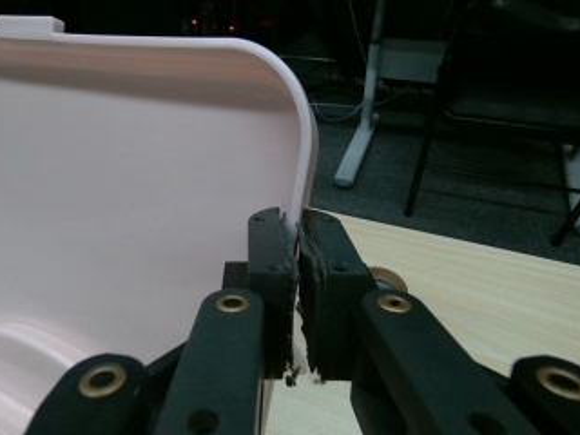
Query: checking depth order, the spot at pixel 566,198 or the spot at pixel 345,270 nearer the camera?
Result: spot at pixel 345,270
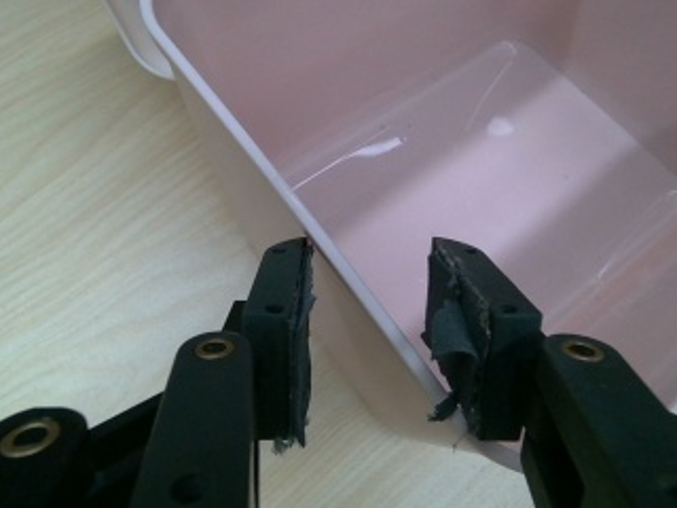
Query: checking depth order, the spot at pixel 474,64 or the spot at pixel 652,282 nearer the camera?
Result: spot at pixel 652,282
